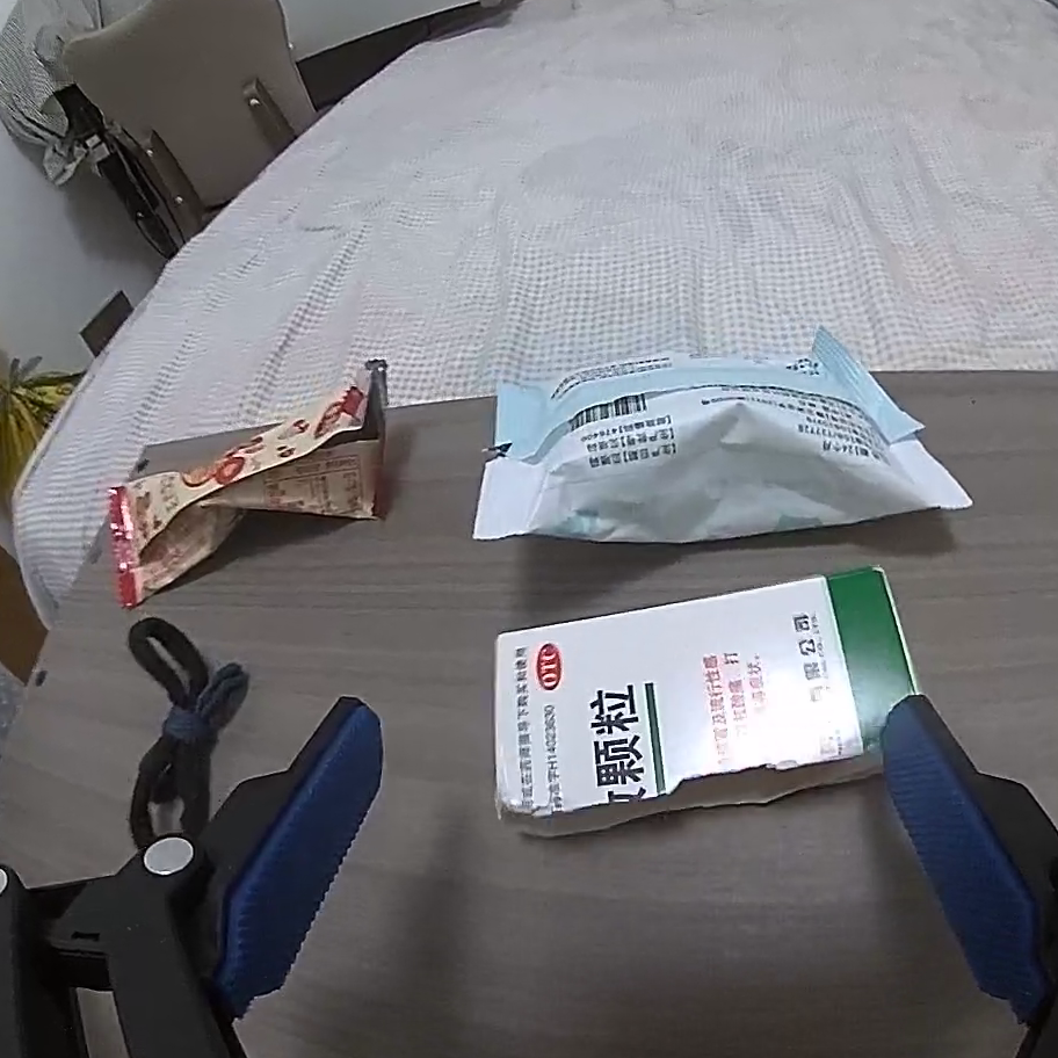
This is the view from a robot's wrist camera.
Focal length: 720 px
How far back from the lens is the white cloth at (x=921, y=165)? (Unit: centimetres)
Answer:
Looks like 48.0 cm.
Where along the depth axis is the blue-and-white packet, counting from the camera? (Unit: centimetres)
Answer:
15.4 cm from the camera.
The blue-and-white packet — how wide is it in reality? (Unit: centimetres)
Answer:
About 4.4 cm, judging by the image.
What does the blue-and-white packet measure lengthwise? (Unit: centimetres)
Answer:
10.7 cm, roughly.
